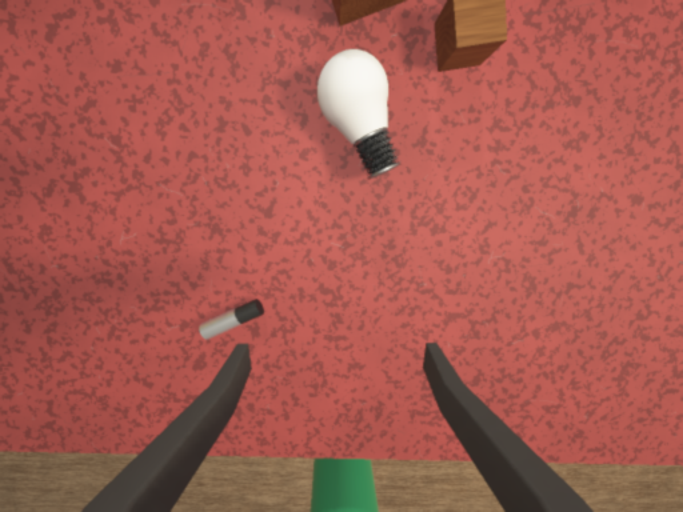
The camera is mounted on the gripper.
[request] Say the depth of the bulb near (359, 107). A rough figure will do.
[reply] Looking through the camera, the bulb near (359, 107) is about 0.17 metres away.
[request] The spot at (3, 92) and the block near (468, 32): distance? A rough figure will do.
[reply] Measured point to point, the spot at (3, 92) and the block near (468, 32) are 0.32 metres apart.
[request] What's the distance from my viewpoint to the block near (468, 32)? A rough figure will do.
[reply] In camera coordinates, the block near (468, 32) has a depth of 0.17 metres.
[request] What distance separates the spot at (3, 92) from the camera? A rough figure will do.
[reply] The distance from the camera to the spot at (3, 92) comes out to 0.20 metres.
[request] Is the battery near (231, 319) out past 0.1 metres from the camera? (Y/N)
[reply] Y
[request] Has the spot at (100, 128) got more than 0.3 metres of space between it and the camera? (Y/N)
[reply] N
[request] Would you say the spot at (442, 170) sits under 0.1 metres away from the camera? (Y/N)
[reply] N
